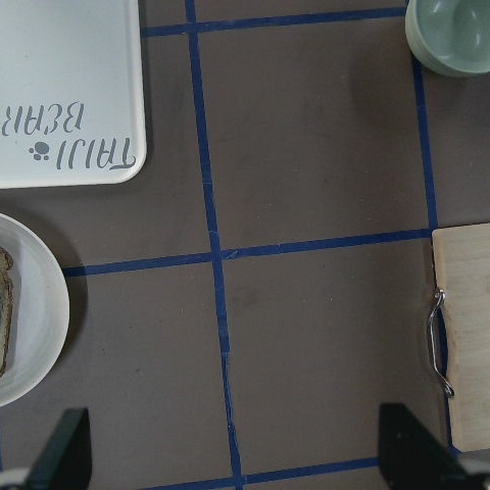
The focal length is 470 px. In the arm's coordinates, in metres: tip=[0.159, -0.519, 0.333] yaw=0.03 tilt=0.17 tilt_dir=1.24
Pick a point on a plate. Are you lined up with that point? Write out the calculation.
Plate: pixel (43, 307)
Spot straight below the gripper: (189, 317)
Offset right in the picture ≈ -0.149 m
Offset up in the picture ≈ 0.013 m
Picture right, in the arm's axes = (cos(yaw), sin(yaw)) = (cos(0.03), sin(0.03)) = (1.000, 0.030)
Picture up, in the arm's axes = (-sin(yaw), cos(yaw)) = (-0.030, 1.000)
Move = offset right × picture right + offset up × picture up = -0.149 × (1.000, 0.030) + 0.013 × (-0.030, 1.000) = (-0.149, 0.009) m
Goal = tip + move = (0.159, -0.519) + (-0.149, 0.009) = (0.010, -0.510) m
Length of the move = √((-0.149)² + 0.009²) = 0.149 m
Lined up (within 0.02 m)? 0.149 ≥ 0.02, so no
